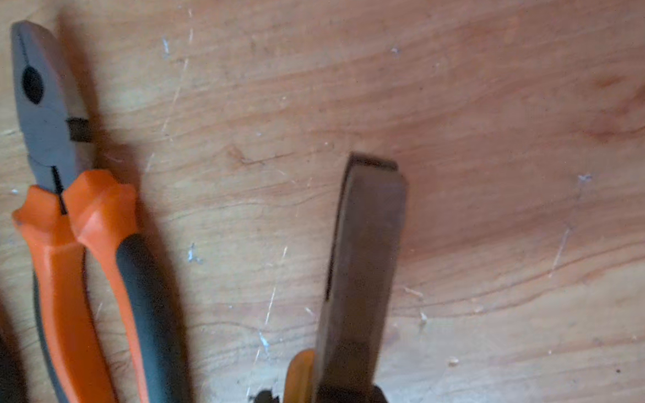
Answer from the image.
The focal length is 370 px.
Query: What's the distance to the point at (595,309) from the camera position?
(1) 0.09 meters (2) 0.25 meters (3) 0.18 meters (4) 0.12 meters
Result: 4
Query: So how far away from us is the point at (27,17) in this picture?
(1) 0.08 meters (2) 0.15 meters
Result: 2
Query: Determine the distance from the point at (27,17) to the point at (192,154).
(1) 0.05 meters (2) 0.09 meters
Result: 2
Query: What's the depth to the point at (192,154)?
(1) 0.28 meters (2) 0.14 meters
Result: 2
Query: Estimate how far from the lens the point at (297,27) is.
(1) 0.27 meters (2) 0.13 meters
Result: 2
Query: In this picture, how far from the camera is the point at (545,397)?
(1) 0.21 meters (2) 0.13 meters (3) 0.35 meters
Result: 2
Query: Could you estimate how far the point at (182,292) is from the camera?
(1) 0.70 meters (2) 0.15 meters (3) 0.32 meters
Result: 2
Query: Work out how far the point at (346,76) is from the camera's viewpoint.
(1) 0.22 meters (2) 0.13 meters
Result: 2
